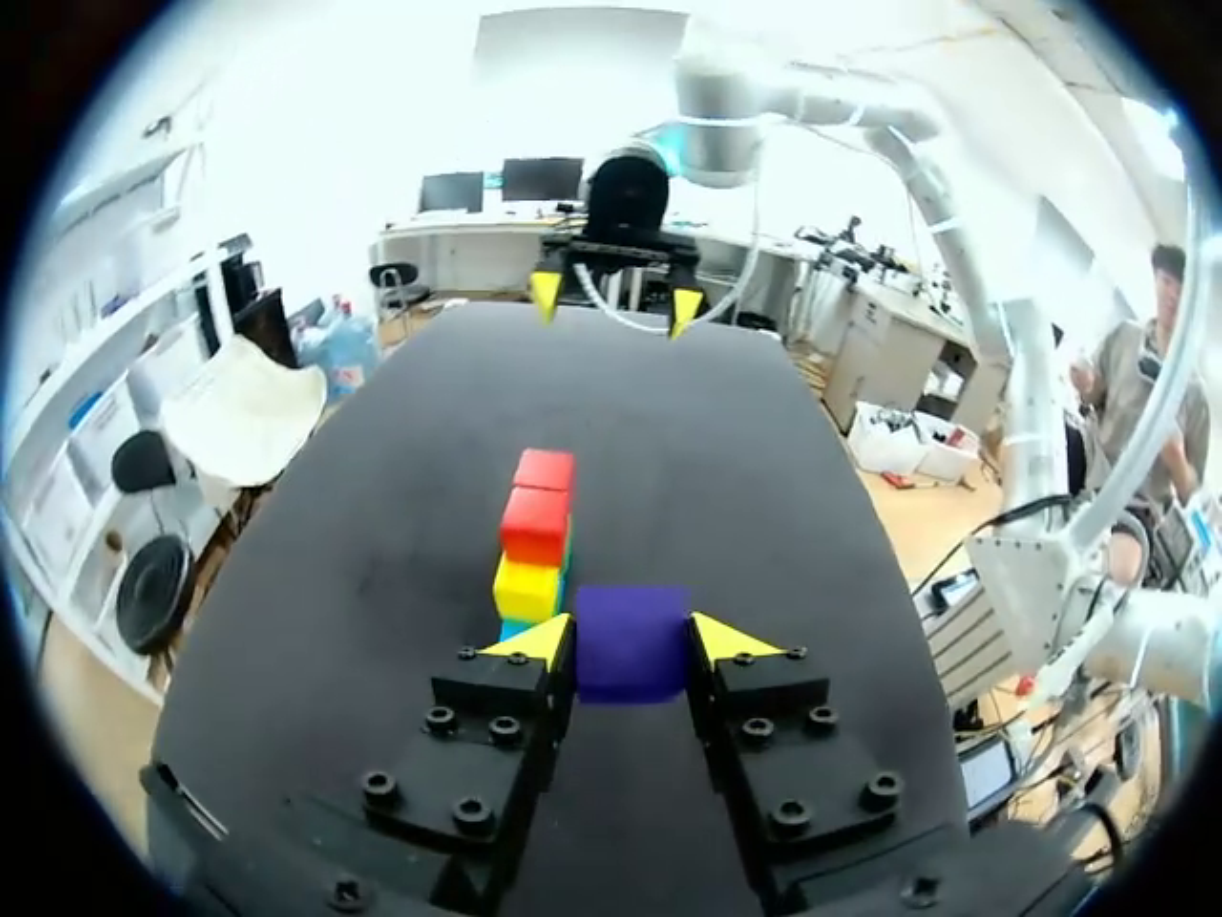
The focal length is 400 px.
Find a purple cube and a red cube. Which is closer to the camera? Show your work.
Purple cube: pixel (631, 625), depth ~ 10.4 cm
Red cube: pixel (531, 524), depth ~ 19.3 cm
Comparison: 10.4 < 19.3
Closer to the camera: purple cube
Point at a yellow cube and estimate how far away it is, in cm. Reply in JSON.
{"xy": [524, 587], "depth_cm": 19.8}
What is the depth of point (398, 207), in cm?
225.4
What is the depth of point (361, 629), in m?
0.240
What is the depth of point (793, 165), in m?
2.164
